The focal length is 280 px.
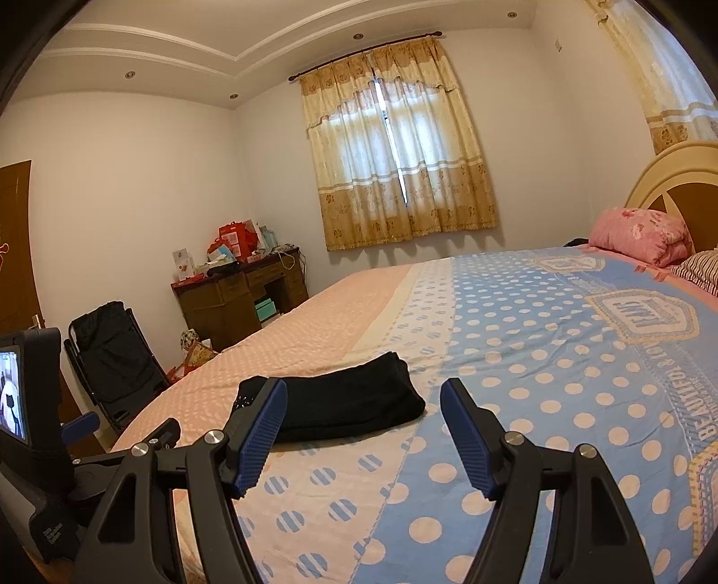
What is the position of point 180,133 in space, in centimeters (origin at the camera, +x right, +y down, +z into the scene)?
(-171.5, -166.0, 177.3)

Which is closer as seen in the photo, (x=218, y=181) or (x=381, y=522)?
(x=381, y=522)

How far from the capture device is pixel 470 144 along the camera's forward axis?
1811 mm

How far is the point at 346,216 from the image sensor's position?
2.350m

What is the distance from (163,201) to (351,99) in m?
1.866

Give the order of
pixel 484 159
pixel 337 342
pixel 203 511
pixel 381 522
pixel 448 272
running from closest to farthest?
pixel 203 511, pixel 381 522, pixel 337 342, pixel 448 272, pixel 484 159

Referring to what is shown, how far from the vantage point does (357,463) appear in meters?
0.293

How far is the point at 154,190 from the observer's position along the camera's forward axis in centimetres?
162.3

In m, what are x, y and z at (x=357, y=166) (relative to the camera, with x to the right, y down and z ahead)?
(-0.040, -1.244, 2.186)

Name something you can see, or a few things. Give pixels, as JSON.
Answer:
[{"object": "curtained window", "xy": [397, 171]}, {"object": "pink pillow", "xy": [642, 236]}]

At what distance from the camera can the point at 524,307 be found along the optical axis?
0.613 metres

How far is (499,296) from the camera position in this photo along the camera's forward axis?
732 millimetres

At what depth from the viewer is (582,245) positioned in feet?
3.778

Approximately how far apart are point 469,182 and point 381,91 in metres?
1.138

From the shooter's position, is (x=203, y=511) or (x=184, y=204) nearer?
(x=203, y=511)

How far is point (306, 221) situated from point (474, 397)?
97.84 inches

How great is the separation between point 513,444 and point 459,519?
195 millimetres

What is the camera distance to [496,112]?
1652 millimetres
